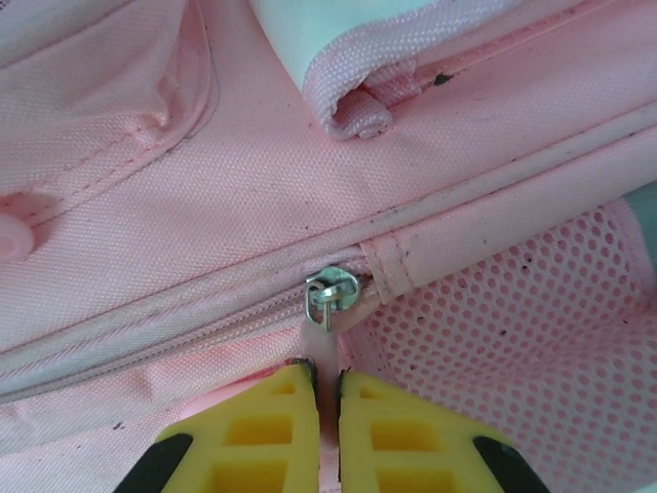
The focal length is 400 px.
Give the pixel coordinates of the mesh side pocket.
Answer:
(514,339)

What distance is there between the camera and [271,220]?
0.10 meters

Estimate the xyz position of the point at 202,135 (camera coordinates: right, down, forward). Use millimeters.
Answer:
(-31, -28, 100)

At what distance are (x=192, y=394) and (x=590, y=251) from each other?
0.12 meters

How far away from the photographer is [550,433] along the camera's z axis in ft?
0.36

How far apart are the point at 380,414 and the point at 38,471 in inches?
4.24

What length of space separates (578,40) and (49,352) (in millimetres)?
155

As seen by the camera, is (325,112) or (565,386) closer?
(325,112)

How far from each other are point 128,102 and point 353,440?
8.4 cm

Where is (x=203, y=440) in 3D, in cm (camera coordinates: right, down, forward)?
(-1.9, 3.0, 6.2)

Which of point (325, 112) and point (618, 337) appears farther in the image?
point (618, 337)

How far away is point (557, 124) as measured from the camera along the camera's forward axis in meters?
0.10

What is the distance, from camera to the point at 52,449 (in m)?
0.12

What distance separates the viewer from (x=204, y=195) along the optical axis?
3.89 inches

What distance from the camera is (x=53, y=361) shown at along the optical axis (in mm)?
100

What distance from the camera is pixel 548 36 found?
0.340ft

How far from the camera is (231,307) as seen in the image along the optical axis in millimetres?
101
